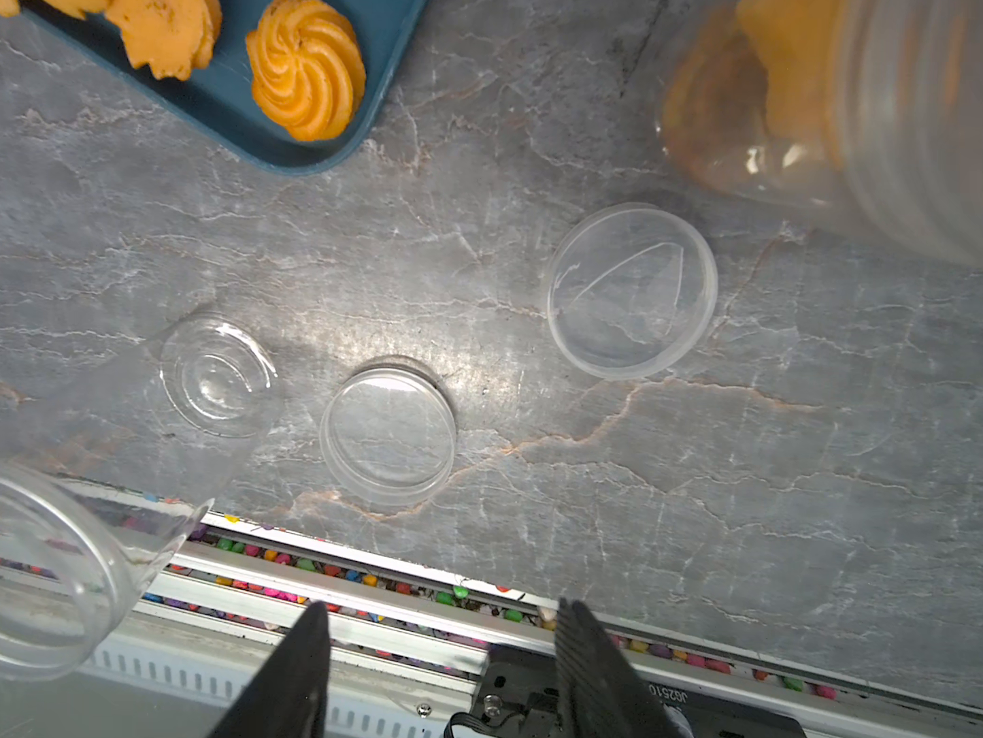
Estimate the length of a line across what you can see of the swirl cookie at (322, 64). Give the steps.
Physical size ≈ 3.8 cm
Endpoints: (253, 73), (362, 60)
Size in pixels = sqrt((362 - 253)^2 + (73 - 60)^2) = 110 px
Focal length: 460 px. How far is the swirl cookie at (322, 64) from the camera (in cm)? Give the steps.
Distance = focal length * physical size / size in pixels = 460 * 3.8 / 110 = 15.9 cm
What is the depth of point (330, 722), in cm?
32.4
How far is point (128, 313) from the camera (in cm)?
21.5
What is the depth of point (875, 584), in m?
0.235
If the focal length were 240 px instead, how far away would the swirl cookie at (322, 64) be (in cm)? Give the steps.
Distance = focal length * physical size / size in pixels = 240 * 3.8 / 110 = 8.3 cm
